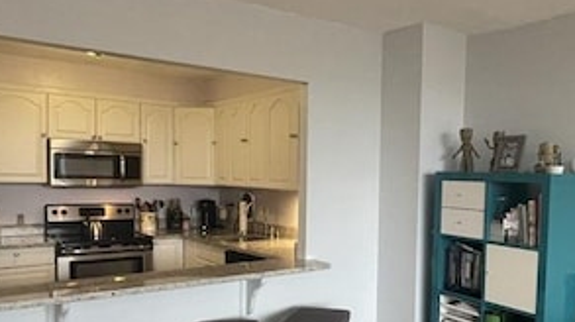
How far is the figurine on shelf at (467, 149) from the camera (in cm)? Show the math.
Edge pixels: (472, 128), (462, 171)
Real size: about 28.9 cm
Size in the image = sqrt((472 - 462)^2 + (171 - 128)^2) = 44 px
Focal length: about 500 px
Depth = focal length * real size / size in the image = 500 * 28.9 / 44 = 328.4 cm
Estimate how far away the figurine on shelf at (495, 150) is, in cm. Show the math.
Edge pixels: (496, 130), (492, 171)
Real size: about 25.9 cm
Size in the image = sqrt((496 - 492)^2 + (171 - 130)^2) = 41 px
Depth = focal length * real size / size in the image = 500 * 25.9 / 41 = 315.9 cm
